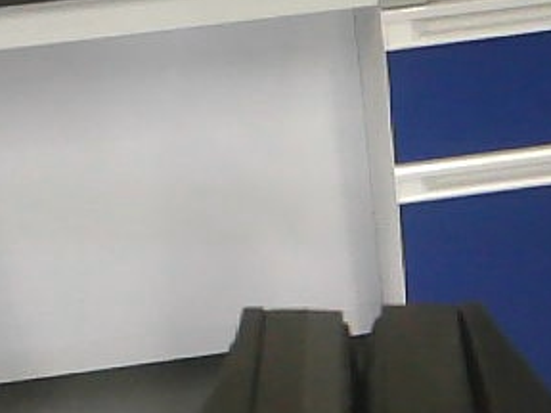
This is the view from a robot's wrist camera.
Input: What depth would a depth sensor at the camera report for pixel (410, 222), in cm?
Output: 81.3
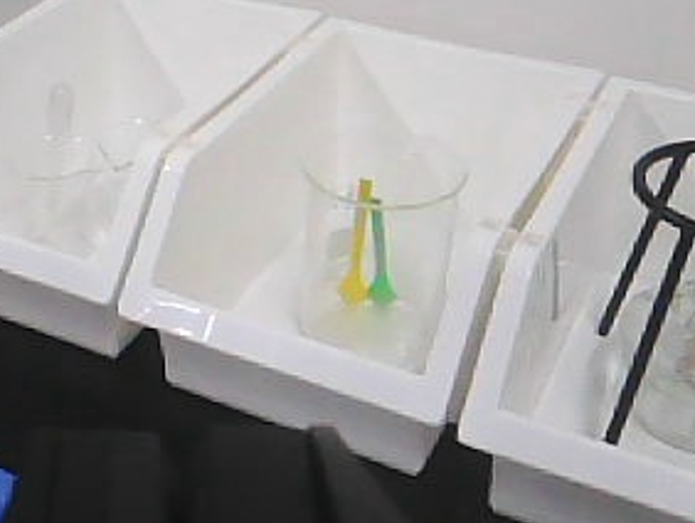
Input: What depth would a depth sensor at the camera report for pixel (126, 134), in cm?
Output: 74.4
